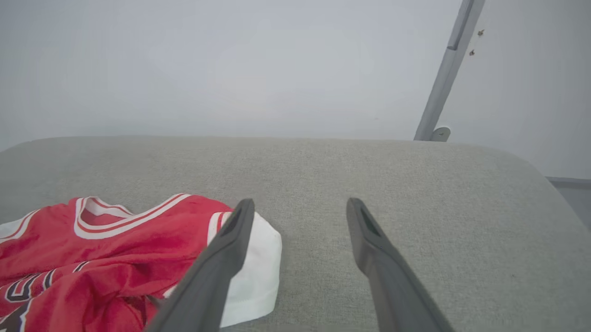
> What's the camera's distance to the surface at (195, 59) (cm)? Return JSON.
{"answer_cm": 47.3}
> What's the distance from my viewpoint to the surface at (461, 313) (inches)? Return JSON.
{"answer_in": 7.9}
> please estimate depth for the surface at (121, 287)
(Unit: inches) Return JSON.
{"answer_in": 7.6}
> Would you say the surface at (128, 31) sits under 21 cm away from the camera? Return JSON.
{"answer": false}
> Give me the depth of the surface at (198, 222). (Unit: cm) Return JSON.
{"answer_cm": 23.2}
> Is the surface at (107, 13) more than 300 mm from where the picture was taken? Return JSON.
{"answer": true}
